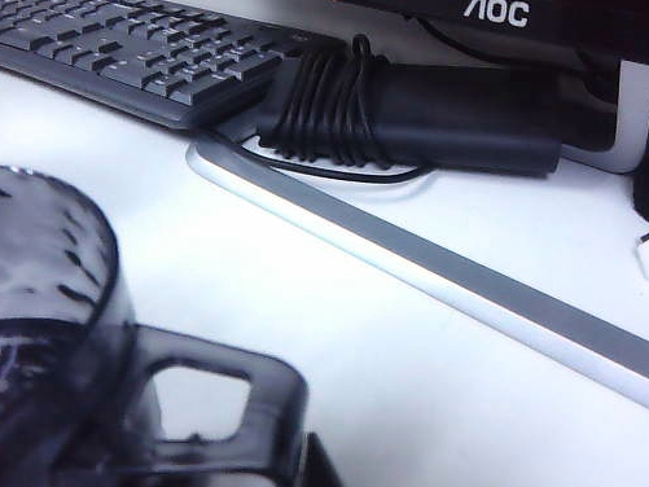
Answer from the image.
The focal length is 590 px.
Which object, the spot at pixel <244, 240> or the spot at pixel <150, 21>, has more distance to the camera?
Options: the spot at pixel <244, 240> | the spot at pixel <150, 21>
the spot at pixel <150, 21>
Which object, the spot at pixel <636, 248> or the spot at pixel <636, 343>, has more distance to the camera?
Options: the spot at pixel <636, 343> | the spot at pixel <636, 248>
the spot at pixel <636, 248>
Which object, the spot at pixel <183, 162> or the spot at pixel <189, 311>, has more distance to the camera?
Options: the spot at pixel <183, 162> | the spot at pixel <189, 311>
the spot at pixel <183, 162>
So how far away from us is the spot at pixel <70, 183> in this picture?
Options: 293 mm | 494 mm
293 mm
